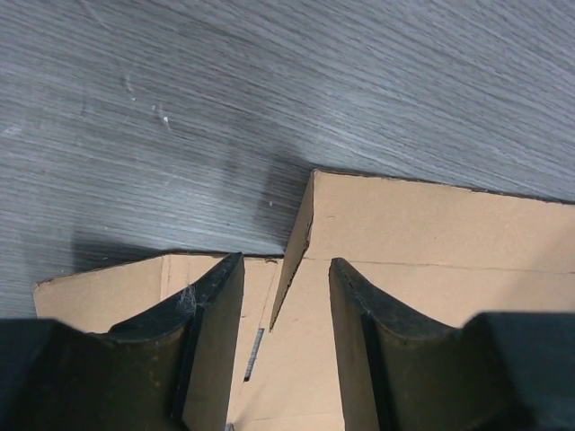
Quick one: depth of the surface at (455,285)? (in inches)

10.2 inches

Which is nearest the camera out of the surface at (537,25) and the surface at (550,225)?

the surface at (537,25)

Work out how far the surface at (550,225) is from the surface at (403,121). (in inches)

6.1 inches

